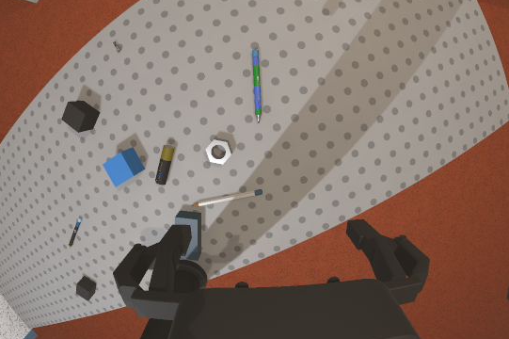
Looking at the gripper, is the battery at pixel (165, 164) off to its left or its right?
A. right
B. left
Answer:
B. left
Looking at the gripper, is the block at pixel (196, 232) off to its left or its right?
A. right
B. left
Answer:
B. left
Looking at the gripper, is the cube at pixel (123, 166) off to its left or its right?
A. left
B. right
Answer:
A. left
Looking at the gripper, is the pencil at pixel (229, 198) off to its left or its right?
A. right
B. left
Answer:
B. left
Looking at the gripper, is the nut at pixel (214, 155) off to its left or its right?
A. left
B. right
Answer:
A. left
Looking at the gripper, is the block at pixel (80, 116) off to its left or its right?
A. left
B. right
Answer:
A. left
